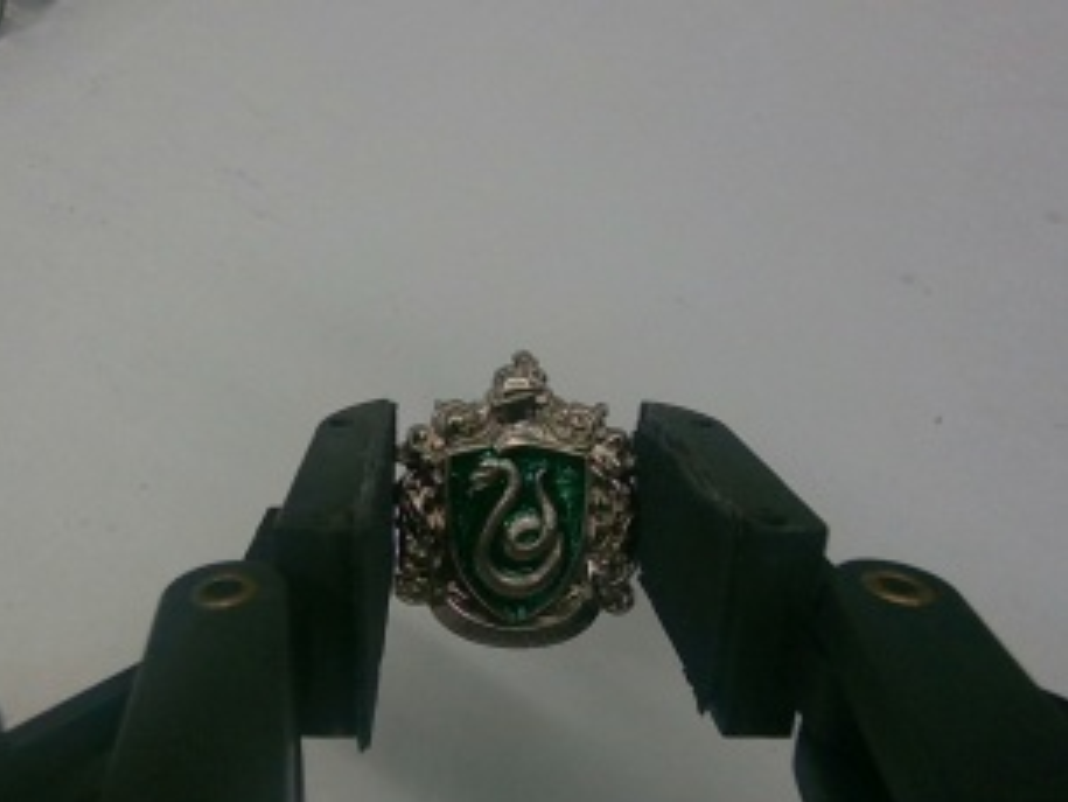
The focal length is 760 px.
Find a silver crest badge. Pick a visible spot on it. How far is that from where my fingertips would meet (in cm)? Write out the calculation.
Where the fingertips would meet: at (510, 463), depth ≈ 11.2 cm
Silver crest badge: at (516, 481), depth ≈ 8.5 cm
Ahead = object depth − fingertip depth = 8.5 − 11.2 = -2.7 cm
Right of the fingertips ≈ -0.1 cm
Down from the fingertips ≈ 0.0 cm
Total distance = √(ahead² + right² + down²) = √((-2.7)² + (-0.1)² + 0.0²) = 2.7 cm
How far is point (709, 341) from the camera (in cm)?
18.4
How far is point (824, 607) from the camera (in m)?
0.069
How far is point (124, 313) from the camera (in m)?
0.186
